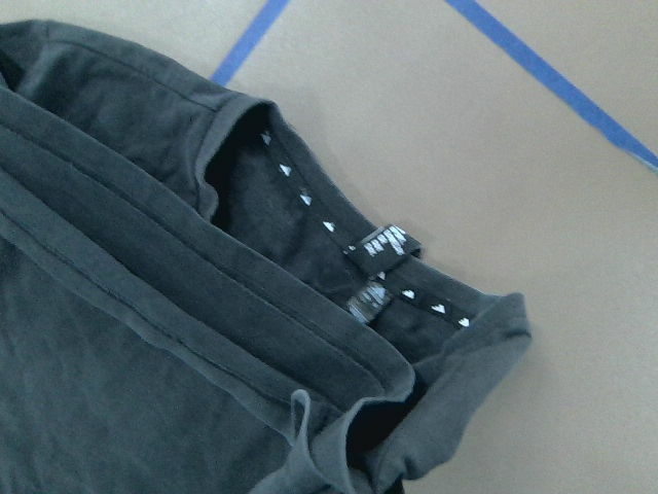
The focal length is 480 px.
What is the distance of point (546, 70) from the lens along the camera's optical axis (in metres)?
0.25

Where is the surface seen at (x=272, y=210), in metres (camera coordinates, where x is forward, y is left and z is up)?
(0.267, 0.032, 0.020)

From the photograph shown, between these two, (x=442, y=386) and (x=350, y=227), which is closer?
(x=442, y=386)

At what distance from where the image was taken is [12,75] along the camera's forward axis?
276 millimetres

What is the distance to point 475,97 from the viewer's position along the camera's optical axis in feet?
0.85

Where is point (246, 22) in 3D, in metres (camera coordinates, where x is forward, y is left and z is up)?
(0.271, 0.048, 0.127)

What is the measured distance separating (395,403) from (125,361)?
0.15 meters

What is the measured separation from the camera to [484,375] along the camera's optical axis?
0.693ft

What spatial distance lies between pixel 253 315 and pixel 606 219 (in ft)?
0.64

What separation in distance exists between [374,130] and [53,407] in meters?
0.23

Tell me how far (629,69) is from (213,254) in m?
0.24

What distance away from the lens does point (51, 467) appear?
258 millimetres

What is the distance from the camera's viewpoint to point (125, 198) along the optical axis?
0.26m

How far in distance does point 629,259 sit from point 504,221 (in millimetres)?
69

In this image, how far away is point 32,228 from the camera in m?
0.26

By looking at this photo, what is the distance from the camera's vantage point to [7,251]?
260 millimetres

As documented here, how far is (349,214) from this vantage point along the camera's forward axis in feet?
0.86

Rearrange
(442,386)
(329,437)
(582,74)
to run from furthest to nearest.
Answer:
(582,74) → (442,386) → (329,437)

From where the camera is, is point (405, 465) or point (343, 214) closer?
point (405, 465)

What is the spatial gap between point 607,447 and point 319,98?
25.5 centimetres

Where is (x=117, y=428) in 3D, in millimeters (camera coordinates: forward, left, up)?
(254, 114, -98)

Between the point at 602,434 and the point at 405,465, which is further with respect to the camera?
the point at 602,434

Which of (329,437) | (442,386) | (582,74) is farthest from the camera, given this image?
(582,74)
